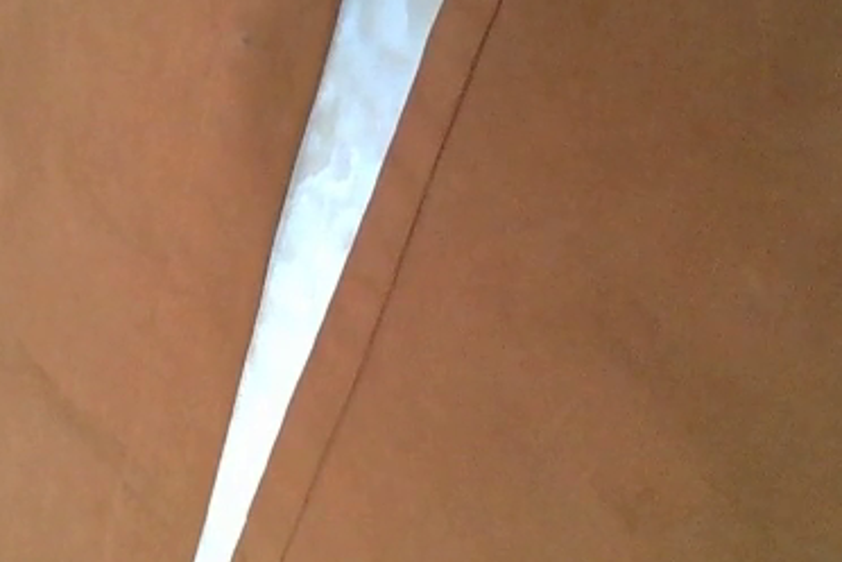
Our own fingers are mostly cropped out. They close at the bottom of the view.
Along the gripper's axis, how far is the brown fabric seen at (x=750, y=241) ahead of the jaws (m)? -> Close to 0.067 meters.
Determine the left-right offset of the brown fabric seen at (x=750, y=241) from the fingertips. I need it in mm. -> 57 millimeters right.
